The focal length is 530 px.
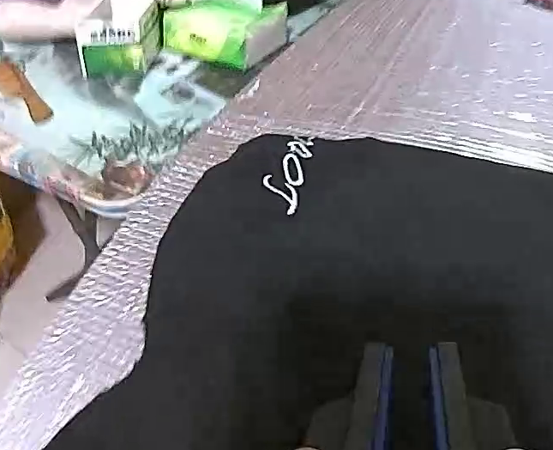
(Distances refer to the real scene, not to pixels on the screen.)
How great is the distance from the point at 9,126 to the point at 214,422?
50.9 cm

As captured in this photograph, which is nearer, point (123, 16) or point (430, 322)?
point (430, 322)

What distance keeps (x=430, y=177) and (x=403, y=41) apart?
0.193 m

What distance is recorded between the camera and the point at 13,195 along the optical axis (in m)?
1.210

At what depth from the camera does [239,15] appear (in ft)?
1.917

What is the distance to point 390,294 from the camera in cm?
18.5

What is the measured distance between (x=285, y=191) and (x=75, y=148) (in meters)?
0.362

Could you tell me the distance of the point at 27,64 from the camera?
0.645m

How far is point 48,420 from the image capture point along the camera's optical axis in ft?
0.589

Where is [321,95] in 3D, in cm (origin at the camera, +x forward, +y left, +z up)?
(32.8, -2.7, 8.2)

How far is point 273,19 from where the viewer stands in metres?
0.601

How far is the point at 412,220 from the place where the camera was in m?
0.212

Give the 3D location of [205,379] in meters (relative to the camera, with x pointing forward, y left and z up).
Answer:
(0.174, 0.026, -0.051)

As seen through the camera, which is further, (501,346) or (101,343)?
(101,343)

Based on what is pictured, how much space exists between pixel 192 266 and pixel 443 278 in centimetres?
9.5

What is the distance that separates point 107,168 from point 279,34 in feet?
0.912

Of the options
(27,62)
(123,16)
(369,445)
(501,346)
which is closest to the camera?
(369,445)

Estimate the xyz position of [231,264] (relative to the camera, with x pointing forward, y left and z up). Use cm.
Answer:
(19.5, 1.7, -1.5)

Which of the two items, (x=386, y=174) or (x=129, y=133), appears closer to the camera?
(x=386, y=174)

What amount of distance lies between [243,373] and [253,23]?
495 millimetres

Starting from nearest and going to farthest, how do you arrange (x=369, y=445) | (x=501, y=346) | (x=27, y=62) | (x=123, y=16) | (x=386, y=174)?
(x=369, y=445) < (x=501, y=346) < (x=386, y=174) < (x=123, y=16) < (x=27, y=62)

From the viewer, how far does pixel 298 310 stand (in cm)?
18.2

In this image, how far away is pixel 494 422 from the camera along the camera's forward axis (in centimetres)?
8.8
